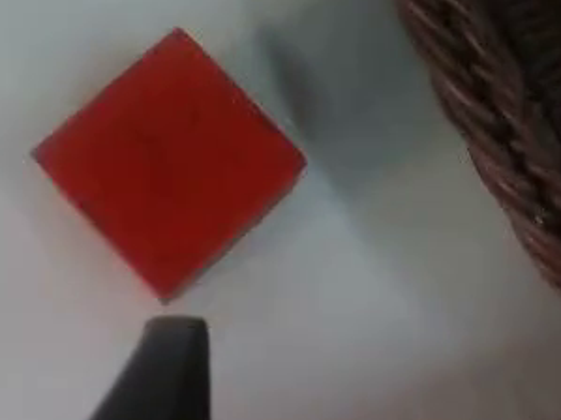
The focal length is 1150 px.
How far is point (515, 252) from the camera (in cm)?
32.2
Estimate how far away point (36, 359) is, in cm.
31.0
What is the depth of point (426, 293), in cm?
31.9
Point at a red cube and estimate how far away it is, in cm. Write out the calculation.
Position in the image: (171, 162)
Edges: (105, 89), (240, 236)
Apparent size = sqrt((240 - 105)^2 + (236 - 89)^2) = 200 px
True size: about 4.9 cm
Distance from the camera = focal length * true size / apparent size = 1150 * 4.9 / 200 = 28.2 cm
